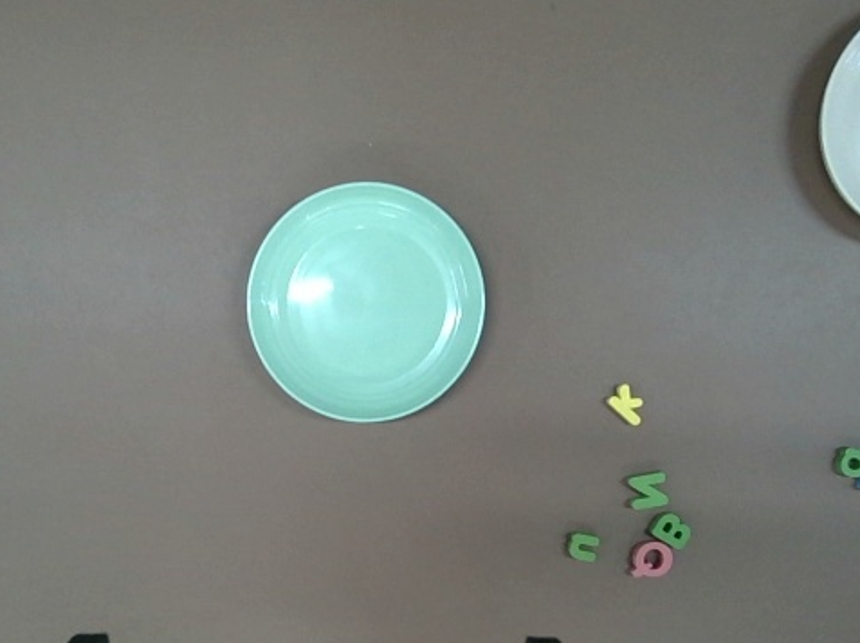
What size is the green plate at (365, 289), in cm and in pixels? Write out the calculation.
Real span ≈ 19.9 cm
Edge pixels: (365, 182), (365, 420)
Span in the image = 420 − 182 = 238 px
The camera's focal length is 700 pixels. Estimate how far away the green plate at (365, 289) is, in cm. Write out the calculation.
Depth = focal length × real span ÷ span in the image = 700 × 19.9 ÷ 238 = 58.5 cm
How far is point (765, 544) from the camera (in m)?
0.622
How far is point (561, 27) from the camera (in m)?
0.580
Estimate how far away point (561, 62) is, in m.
0.583
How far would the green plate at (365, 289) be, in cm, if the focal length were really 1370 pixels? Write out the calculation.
Depth = focal length × real span ÷ span in the image = 1370 × 19.9 ÷ 238 = 114.6 cm
